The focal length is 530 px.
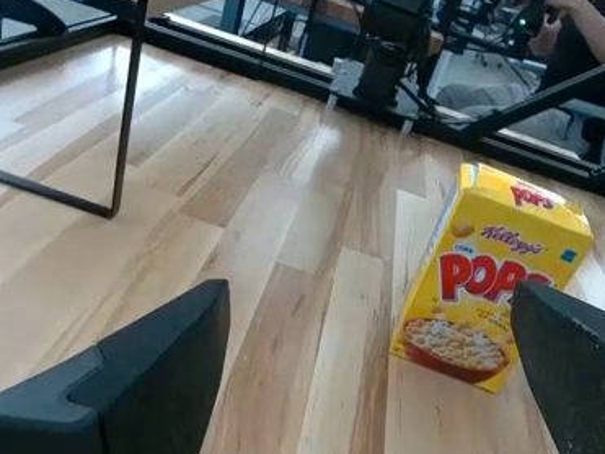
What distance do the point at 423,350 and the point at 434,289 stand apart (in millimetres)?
46

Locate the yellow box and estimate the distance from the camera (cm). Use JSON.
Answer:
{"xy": [490, 294], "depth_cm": 29.9}

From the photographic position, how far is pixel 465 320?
1.022 ft

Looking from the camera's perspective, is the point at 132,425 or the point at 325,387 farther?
the point at 325,387

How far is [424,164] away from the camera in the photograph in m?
0.640

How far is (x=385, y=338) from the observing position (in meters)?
0.347

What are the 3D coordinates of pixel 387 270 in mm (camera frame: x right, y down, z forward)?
(68, 34, 416)

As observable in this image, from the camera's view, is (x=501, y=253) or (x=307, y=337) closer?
(x=501, y=253)

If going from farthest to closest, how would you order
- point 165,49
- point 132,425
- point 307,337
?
point 165,49
point 307,337
point 132,425

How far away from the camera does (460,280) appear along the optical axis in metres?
0.299

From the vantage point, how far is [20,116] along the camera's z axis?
1.508 feet

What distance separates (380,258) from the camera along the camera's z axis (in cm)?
42.7

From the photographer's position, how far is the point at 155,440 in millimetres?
74

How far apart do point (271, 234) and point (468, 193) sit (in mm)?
181

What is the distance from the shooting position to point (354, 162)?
0.583m

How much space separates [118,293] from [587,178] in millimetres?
662

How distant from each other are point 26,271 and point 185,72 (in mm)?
425

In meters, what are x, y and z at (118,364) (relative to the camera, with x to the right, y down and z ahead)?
(-0.024, 0.018, 0.070)
